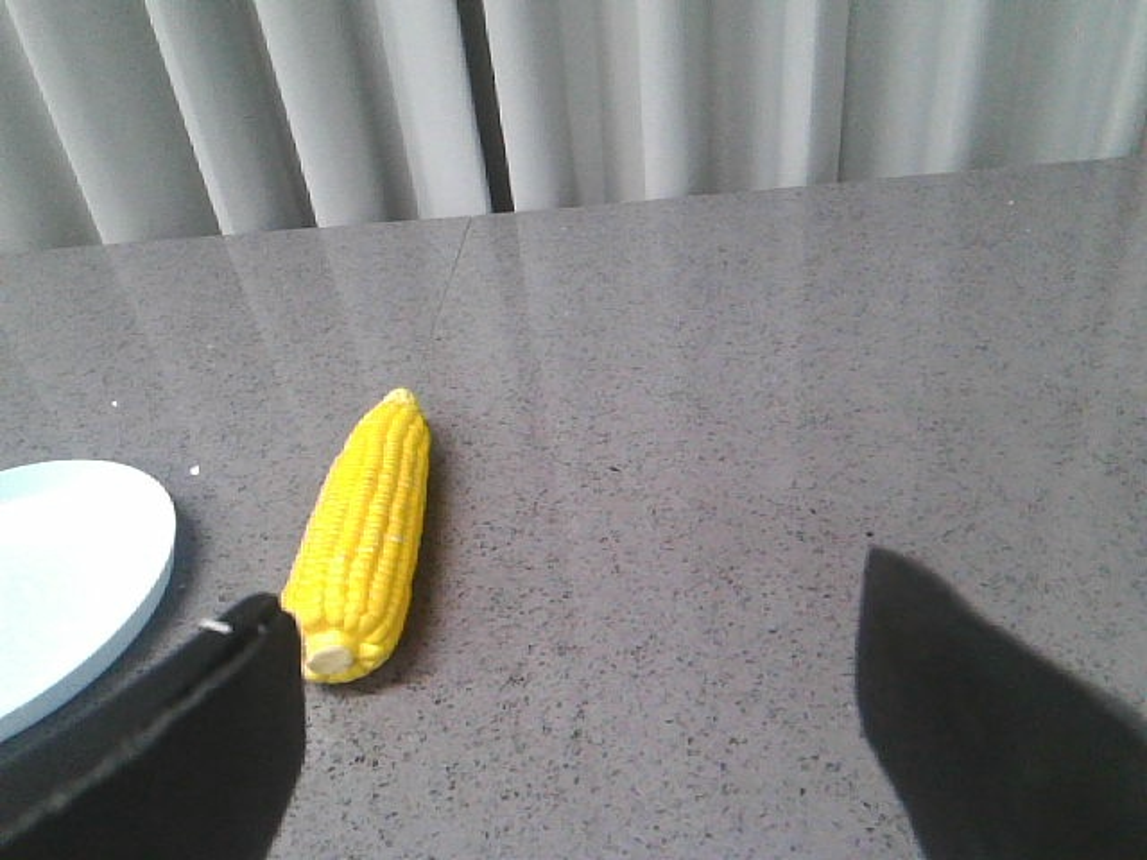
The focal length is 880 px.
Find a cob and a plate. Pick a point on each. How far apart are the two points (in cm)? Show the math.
Cob: at (348, 586), depth ≈ 34.0 cm
Plate: at (85, 524), depth ≈ 45.0 cm
Difference across the image ≈ 16.0 cm
Depth difference = 45.0 - 34.0 = 11.0 cm
Straight-line distance = sqrt(difference across the image^2 + depth difference^2) = sqrt(16.0^2 + 11.0^2) = 19.4 cm
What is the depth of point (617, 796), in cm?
30.4
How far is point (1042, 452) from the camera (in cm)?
42.6
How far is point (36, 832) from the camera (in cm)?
6.6
